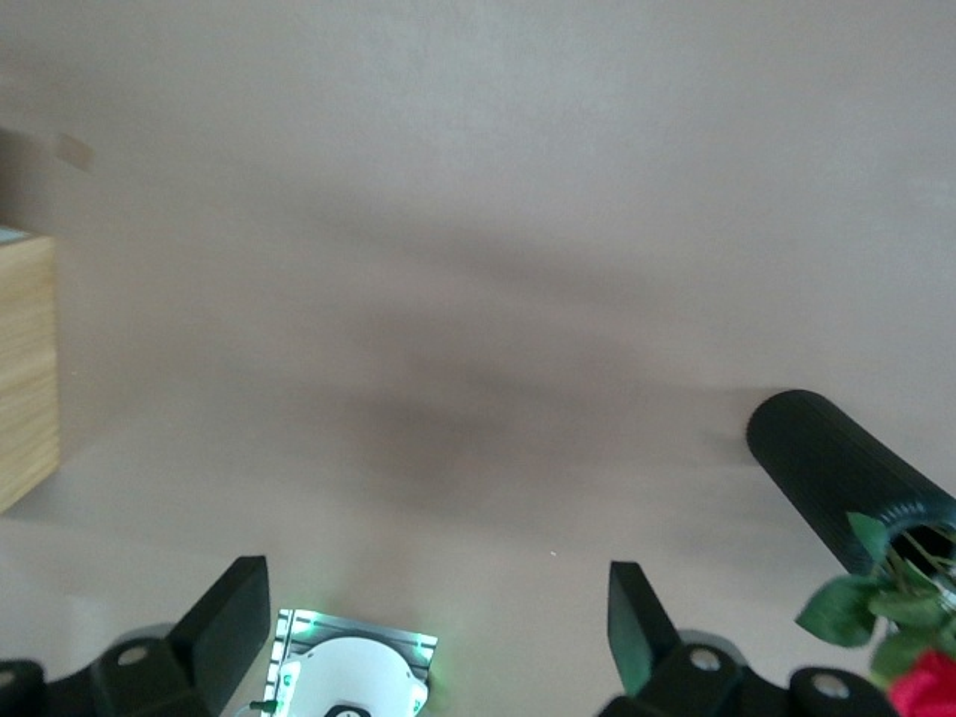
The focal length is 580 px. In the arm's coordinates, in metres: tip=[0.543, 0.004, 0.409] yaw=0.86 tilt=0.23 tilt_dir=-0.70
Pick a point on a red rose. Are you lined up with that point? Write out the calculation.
Red rose: pixel (931, 690)
Going straight down, the gripper lands at: (463, 276)
Error right in the image ≈ 0.260 m
Error up in the image ≈ -0.173 m
Image right, in the arm's axes = (cos(yaw), sin(yaw)) = (cos(0.86), sin(0.86)) = (0.652, 0.758)
Image up, in the arm's axes = (-sin(yaw), cos(yaw)) = (-0.758, 0.652)
Move = error right × image right + error up × image up = 0.260 × (0.652, 0.758) + (-0.173) × (-0.758, 0.652) = (0.301, 0.084) m
Target = tip + move = (0.543, 0.004) + (0.301, 0.084) = (0.844, 0.088) m
Length of the move = √(0.301² + 0.084²) = 0.313 m
Lined up (within 0.02 m)? 0.313 ≥ 0.02, so no
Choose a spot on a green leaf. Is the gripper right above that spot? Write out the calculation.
Green leaf: pixel (838, 616)
Going straight down, the gripper lands at: (463, 276)
Error right in the image ≈ 0.246 m
Error up in the image ≈ -0.178 m
Image right, in the arm's axes = (cos(yaw), sin(yaw)) = (cos(0.86), sin(0.86)) = (0.652, 0.758)
Image up, in the arm's axes = (-sin(yaw), cos(yaw)) = (-0.758, 0.652)
Move = error right × image right + error up × image up = 0.246 × (0.652, 0.758) + (-0.178) × (-0.758, 0.652) = (0.295, 0.070) m
Target = tip + move = (0.543, 0.004) + (0.295, 0.070) = (0.838, 0.074) m
Length of the move = √(0.295² + 0.070²) = 0.303 m
Lined up (within 0.02 m)? 0.303 ≥ 0.02, so no
